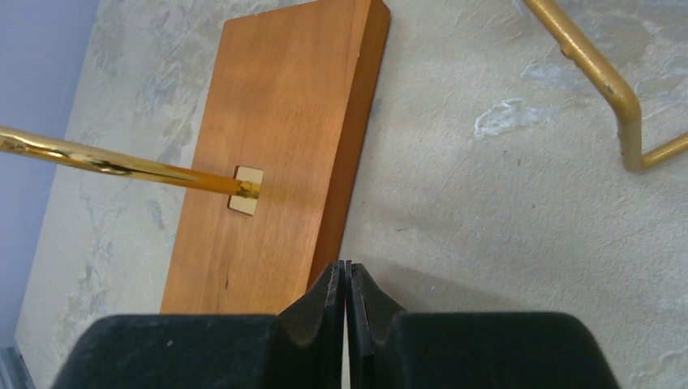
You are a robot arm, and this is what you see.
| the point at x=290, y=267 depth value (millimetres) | 169 |
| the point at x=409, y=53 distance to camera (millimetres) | 170 |
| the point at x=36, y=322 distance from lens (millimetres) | 427 |
